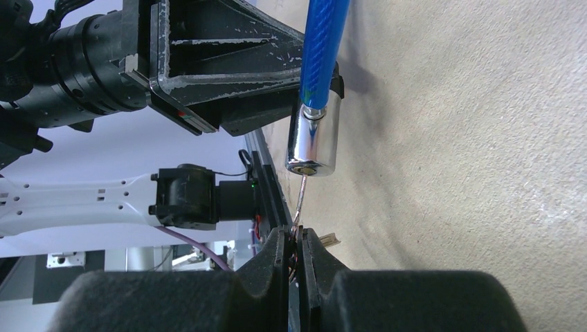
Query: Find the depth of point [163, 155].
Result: Somewhere near 71.2 centimetres.
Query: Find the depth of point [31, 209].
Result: Somewhere near 36.2 centimetres.
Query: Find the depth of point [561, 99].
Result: Somewhere near 7.5 centimetres.
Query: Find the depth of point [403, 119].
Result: Somewhere near 13.7 centimetres.
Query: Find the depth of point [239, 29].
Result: Somewhere near 15.5 centimetres.
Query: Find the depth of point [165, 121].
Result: Somewhere near 66.8 centimetres.
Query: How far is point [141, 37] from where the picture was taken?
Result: 14.5 centimetres from the camera.
